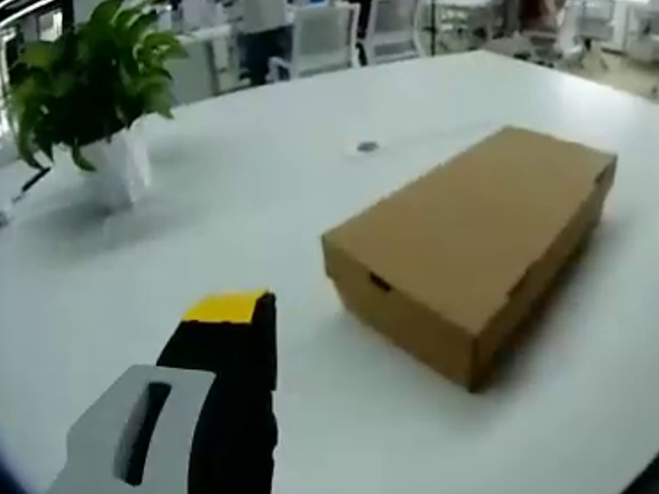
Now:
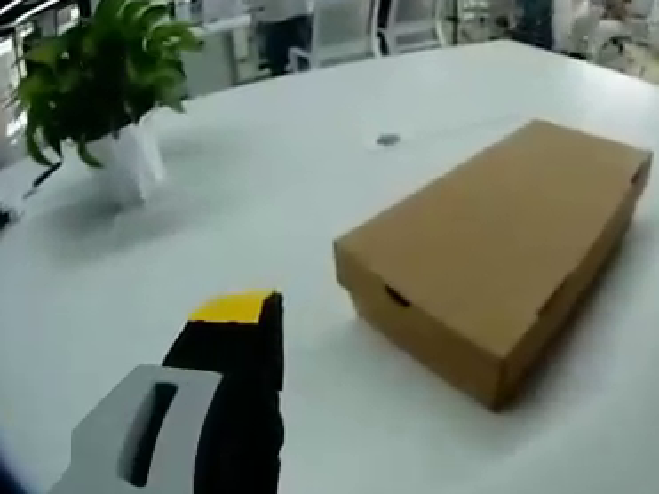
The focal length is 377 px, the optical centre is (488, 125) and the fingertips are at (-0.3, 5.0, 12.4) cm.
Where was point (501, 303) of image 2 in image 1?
[474, 284]
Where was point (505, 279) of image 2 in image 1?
[476, 266]
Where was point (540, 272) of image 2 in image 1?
[510, 259]
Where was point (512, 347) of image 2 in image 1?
[484, 325]
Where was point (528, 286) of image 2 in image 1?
[499, 271]
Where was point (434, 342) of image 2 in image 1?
[413, 324]
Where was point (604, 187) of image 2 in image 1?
[570, 186]
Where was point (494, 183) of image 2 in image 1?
[468, 184]
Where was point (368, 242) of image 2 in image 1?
[354, 236]
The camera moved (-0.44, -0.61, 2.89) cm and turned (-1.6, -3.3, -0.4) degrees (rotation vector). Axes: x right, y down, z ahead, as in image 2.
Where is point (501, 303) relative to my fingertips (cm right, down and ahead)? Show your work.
Match in image 1: (474, 284)
Lens distortion: too large to triangulate
Estimated depth ≈ 21.4 cm
Right of the camera ≈ 0.8 cm
Down from the camera ≈ 11.0 cm
From the fingertips = (right, down, depth) - fingertips = (0.8, 11.0, 21.4) - (-0.3, 5.0, 12.4) = (1.1, 6.0, 9.0) cm
If I closed now, would that point be between the fingertips? no
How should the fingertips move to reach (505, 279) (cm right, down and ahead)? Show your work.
Match in image 1: (476, 266)
Lens distortion: too large to triangulate
Estimated depth ≈ 23.2 cm
Right of the camera ≈ 1.1 cm
Down from the camera ≈ 10.1 cm
From the fingertips = (right, down, depth) - fingertips = (1.1, 10.1, 23.2) - (-0.3, 5.0, 12.4) = (1.4, 5.1, 10.8) cm
If I closed now, would that point be between the fingertips? no
